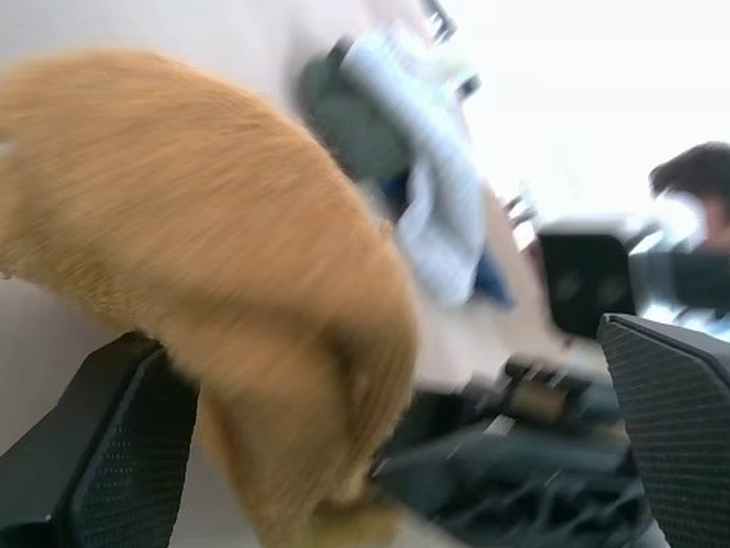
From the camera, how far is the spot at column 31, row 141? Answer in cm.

7.6

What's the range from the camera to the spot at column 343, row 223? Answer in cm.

8.3

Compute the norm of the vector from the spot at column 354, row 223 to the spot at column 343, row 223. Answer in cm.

0.2

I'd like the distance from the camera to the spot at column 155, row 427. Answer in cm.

7.3

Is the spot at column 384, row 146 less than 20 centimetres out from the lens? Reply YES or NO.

NO

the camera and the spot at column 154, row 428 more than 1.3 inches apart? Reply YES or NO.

YES

